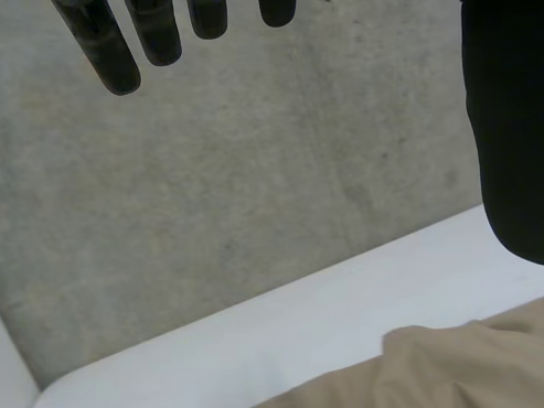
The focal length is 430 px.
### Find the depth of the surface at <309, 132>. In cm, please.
Estimated at 71.8 cm.

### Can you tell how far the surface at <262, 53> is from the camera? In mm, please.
The camera is 679 mm from the surface at <262, 53>.

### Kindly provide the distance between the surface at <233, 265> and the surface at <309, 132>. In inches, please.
Around 10.1 in, point to point.

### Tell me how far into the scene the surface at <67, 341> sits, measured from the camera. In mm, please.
719 mm from the camera.

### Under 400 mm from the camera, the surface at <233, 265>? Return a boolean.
False

